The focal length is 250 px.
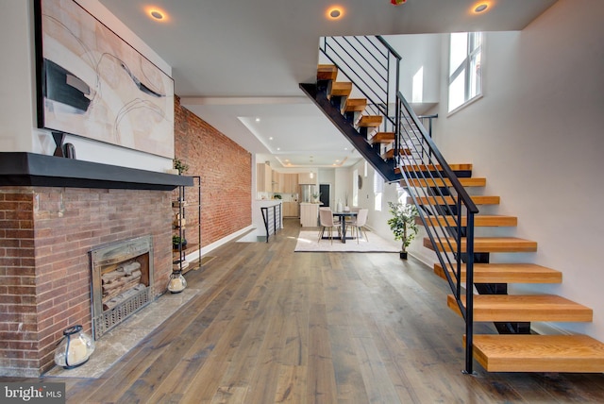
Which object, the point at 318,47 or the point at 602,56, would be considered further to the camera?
the point at 318,47

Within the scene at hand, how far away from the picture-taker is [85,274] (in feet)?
6.33

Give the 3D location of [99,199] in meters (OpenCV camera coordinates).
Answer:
(-1.68, -0.02, 2.08)

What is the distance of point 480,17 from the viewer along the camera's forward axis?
6.92ft

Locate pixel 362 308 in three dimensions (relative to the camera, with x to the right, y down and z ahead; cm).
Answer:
(64, 112, 264)

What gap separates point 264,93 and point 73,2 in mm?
2267

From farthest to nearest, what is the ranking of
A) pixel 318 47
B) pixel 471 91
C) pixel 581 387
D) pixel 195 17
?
pixel 471 91 > pixel 318 47 > pixel 195 17 > pixel 581 387

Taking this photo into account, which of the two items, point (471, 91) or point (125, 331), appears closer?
point (125, 331)

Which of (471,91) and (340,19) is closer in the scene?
(340,19)

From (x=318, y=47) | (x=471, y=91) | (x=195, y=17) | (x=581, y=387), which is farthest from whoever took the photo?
(x=471, y=91)

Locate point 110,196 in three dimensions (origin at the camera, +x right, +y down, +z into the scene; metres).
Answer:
(-1.67, -0.05, 2.20)

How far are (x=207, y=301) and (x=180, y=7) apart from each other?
2763 millimetres

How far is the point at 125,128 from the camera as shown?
7.28 feet

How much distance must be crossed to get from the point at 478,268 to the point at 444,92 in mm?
2848

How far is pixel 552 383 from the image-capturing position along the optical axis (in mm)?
1608

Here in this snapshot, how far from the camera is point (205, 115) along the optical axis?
4484mm

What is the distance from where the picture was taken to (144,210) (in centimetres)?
265

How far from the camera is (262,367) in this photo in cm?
173

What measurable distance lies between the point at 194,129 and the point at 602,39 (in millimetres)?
4839

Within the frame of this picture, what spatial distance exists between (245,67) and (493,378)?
3.60m

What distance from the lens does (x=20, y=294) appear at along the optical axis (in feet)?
5.24

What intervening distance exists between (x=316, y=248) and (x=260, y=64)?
12.1ft

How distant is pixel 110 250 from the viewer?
216 cm
